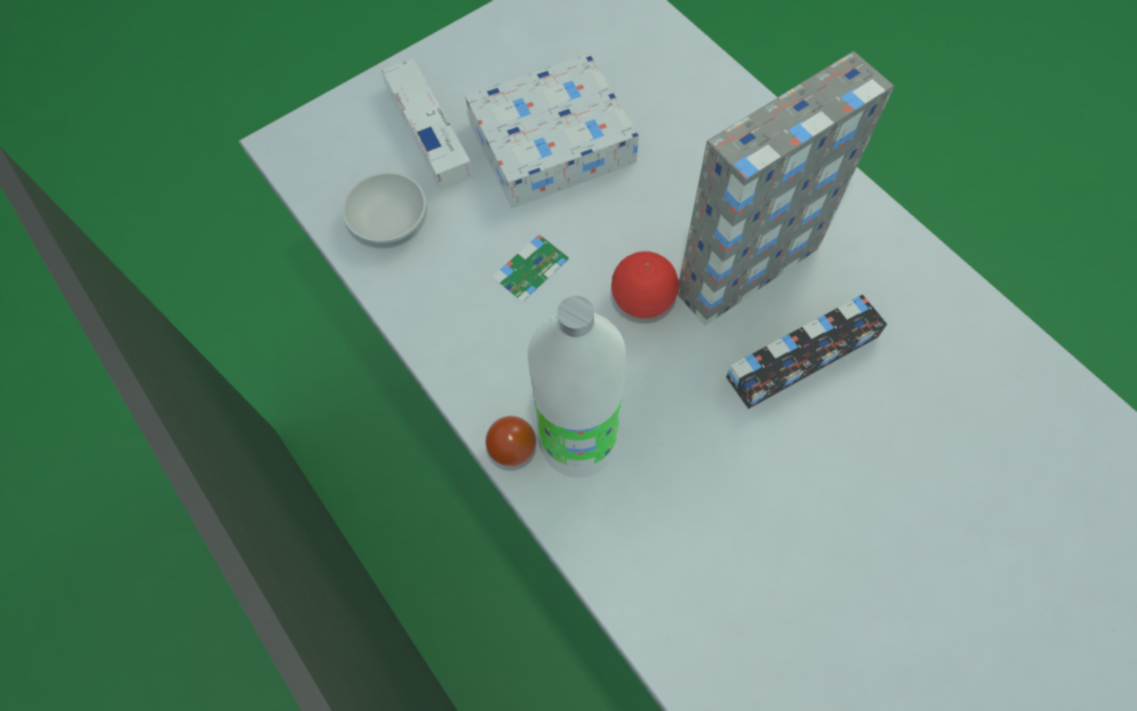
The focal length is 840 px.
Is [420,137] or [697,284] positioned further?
[420,137]

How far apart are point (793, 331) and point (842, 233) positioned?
0.185m

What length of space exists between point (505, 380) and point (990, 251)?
146.7 cm

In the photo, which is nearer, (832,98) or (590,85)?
(832,98)

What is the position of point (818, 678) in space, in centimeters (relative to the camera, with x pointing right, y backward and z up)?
(25.2, -84.4, -32.6)

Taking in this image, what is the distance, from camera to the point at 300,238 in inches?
79.32

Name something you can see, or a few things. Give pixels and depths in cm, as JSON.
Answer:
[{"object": "bottle", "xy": [577, 387], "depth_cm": 72.0}, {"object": "ball", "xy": [511, 441], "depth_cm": 90.0}]

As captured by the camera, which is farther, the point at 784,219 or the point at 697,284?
the point at 697,284

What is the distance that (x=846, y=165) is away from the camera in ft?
2.908

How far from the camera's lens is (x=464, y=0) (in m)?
2.343

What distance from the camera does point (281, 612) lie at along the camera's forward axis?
0.753m

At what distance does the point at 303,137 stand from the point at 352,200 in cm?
15.1

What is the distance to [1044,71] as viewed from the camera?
2.193 metres

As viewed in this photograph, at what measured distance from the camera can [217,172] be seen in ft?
6.900

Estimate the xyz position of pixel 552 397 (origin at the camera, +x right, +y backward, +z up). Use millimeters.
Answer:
(-15, -741, -37)

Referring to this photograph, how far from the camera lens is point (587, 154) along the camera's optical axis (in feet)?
3.482

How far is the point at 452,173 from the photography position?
109.1cm

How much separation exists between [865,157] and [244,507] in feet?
5.682
